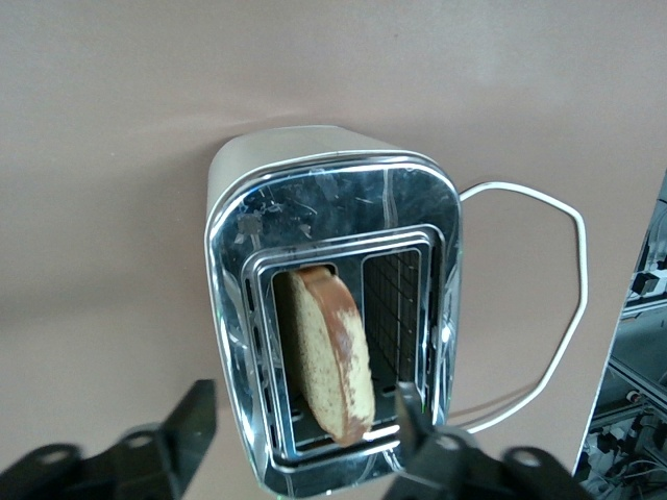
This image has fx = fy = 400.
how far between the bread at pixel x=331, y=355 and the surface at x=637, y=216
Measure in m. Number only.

0.521

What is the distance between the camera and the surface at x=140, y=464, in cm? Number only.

10.1

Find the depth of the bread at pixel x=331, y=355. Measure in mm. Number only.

217

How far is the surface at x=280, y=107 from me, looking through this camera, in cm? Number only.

35.8

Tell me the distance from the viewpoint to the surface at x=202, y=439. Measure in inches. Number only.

5.4

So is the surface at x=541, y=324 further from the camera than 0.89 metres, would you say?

nope

